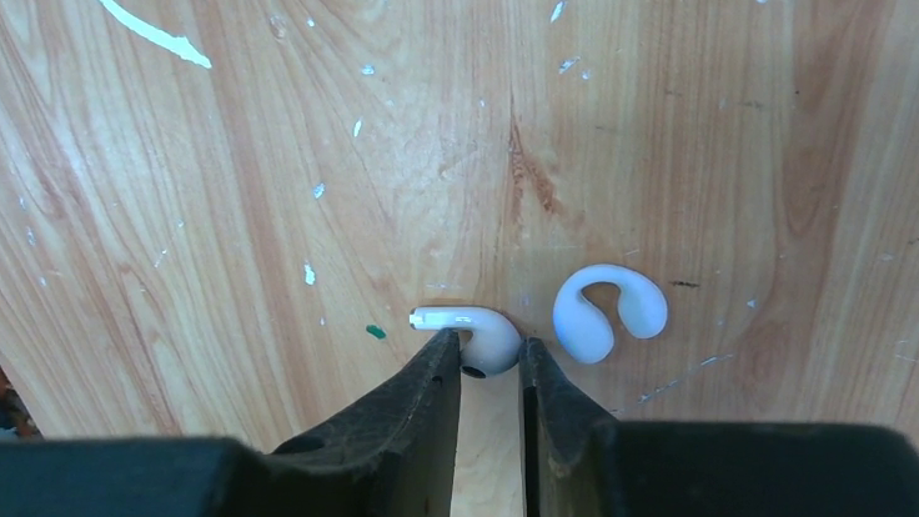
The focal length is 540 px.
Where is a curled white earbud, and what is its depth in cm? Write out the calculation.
Location: (579, 321)
Edges: (555, 330), (655, 285)
Size in pixels = √((655 - 555)² + (330 - 285)²) = 110 px
Real size ≈ 2.7 cm
Depth = focal length · real size / size in pixels = 540 · 2.7 / 110 = 13.3 cm
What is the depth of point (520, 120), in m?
0.123
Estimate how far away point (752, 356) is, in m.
0.140
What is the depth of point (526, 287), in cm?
14.3
